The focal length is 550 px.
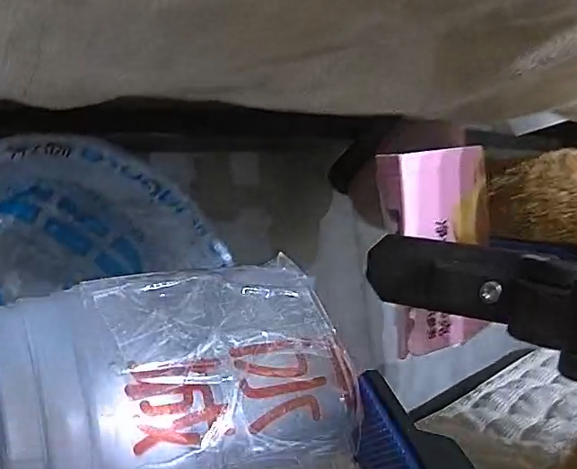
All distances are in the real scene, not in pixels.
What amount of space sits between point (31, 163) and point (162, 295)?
0.910 ft

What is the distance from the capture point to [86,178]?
1.224ft

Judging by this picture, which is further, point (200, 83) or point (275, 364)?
point (200, 83)

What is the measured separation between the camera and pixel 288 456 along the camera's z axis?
4.04 inches

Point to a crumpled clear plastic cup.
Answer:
(172, 415)

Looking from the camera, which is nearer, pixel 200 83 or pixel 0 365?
pixel 0 365

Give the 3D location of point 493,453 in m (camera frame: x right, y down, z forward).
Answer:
(0.190, 0.188, 0.442)

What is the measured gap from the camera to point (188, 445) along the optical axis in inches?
3.65

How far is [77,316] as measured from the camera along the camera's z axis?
0.100 m

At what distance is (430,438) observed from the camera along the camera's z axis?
0.308ft

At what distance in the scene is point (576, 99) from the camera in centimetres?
29.1

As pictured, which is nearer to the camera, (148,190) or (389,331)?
(148,190)

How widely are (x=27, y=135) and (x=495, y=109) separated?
0.270m

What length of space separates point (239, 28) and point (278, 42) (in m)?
0.018

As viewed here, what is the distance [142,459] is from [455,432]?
0.485 metres

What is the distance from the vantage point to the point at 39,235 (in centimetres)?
43.0

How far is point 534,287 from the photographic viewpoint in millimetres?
114

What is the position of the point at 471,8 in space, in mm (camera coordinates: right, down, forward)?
(64, -74, 168)
